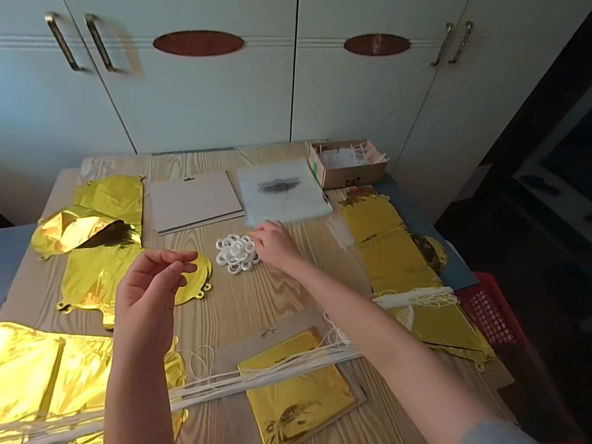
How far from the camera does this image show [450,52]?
2.605ft

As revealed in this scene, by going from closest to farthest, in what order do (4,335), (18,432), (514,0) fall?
(18,432), (4,335), (514,0)

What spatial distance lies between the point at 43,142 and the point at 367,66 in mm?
1084

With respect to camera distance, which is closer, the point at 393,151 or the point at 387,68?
the point at 387,68

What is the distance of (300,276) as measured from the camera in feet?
1.427

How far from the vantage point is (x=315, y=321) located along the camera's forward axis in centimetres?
46.1

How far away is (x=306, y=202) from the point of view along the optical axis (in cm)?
65.7

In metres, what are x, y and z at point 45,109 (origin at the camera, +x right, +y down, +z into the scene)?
(-0.807, -0.362, 0.817)

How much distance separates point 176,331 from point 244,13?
740 mm

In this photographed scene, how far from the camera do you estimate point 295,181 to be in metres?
0.707

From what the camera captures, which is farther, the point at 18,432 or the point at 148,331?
the point at 18,432

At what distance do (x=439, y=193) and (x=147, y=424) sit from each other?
106.6 centimetres

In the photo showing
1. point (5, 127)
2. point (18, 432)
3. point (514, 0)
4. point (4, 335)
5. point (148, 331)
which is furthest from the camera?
point (5, 127)

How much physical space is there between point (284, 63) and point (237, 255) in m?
0.536

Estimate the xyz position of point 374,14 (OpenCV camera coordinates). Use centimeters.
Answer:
(20.2, -53.2, 65.3)

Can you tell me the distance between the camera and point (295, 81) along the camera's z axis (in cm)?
73.1

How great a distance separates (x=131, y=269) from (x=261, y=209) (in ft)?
1.281

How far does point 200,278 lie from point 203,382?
17.9 cm

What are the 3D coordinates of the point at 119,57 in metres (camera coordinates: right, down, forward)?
(-0.396, -0.368, 0.571)

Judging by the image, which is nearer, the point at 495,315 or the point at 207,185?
the point at 207,185

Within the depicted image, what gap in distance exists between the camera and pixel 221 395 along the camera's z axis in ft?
1.230

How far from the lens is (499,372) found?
16.98 inches

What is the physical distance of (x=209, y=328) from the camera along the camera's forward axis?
17.35 inches
